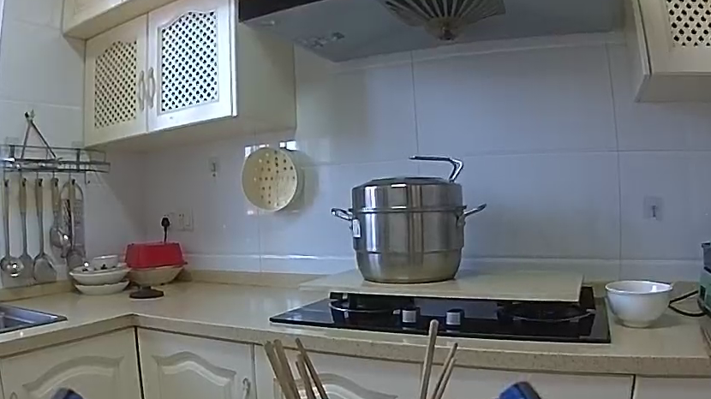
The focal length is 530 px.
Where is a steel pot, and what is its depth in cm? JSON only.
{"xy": [407, 220], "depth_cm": 119.6}
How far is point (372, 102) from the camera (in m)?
1.605
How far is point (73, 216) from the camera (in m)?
1.876
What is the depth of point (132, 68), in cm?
174.6
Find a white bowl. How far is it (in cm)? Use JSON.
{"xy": [636, 301], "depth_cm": 89.6}
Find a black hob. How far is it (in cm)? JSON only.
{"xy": [545, 321], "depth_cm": 105.0}
